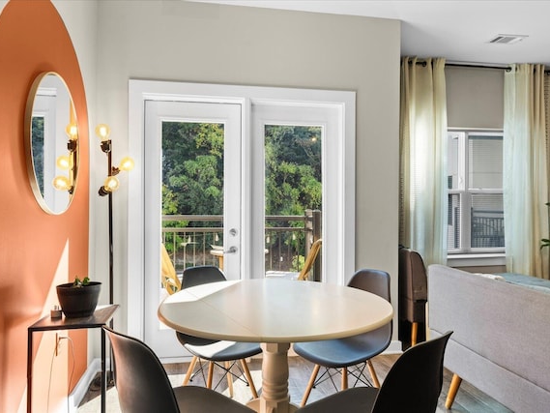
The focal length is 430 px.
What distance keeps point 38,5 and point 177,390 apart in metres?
1.82

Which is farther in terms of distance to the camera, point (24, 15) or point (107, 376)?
point (107, 376)

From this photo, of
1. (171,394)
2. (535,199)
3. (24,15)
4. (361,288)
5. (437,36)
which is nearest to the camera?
(171,394)

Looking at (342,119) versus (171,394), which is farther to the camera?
(342,119)

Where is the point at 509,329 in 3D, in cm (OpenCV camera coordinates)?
(111, 58, 203)

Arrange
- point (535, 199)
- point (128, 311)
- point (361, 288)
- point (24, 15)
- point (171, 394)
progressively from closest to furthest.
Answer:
1. point (171, 394)
2. point (24, 15)
3. point (361, 288)
4. point (128, 311)
5. point (535, 199)

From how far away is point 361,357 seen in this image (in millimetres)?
2089

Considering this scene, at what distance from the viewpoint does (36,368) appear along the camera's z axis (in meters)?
1.93

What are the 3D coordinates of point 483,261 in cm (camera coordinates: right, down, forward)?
(232, 61, 477)

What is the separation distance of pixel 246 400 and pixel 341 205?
1.64 m

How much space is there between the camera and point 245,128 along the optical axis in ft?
11.0

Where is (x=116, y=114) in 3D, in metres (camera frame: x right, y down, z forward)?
(-1.16, -0.67, 3.14)

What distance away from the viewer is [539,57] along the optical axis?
14.8ft

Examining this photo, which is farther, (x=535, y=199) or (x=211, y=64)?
(x=535, y=199)

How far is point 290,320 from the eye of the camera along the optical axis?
157 cm

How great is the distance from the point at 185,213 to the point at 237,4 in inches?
64.8

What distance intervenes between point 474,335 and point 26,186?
2.31 m

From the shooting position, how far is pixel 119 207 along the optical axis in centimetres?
312

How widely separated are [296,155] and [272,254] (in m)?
0.84

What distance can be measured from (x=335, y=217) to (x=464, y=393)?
1.53 meters

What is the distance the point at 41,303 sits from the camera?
200 cm

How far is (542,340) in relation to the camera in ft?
6.00

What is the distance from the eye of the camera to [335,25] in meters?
3.46
